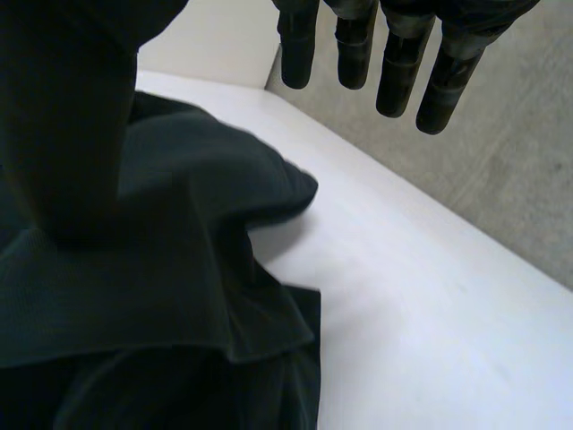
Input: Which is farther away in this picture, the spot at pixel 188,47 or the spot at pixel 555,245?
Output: the spot at pixel 188,47
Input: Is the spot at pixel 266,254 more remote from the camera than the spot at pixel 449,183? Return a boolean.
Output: false
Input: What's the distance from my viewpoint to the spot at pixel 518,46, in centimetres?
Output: 56.5cm
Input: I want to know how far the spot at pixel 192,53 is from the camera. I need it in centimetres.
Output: 76.2cm
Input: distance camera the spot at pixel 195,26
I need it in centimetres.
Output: 73.4cm
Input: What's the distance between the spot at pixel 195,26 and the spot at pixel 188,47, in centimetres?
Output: 4.4cm
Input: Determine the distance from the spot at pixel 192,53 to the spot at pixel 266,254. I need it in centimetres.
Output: 60.5cm
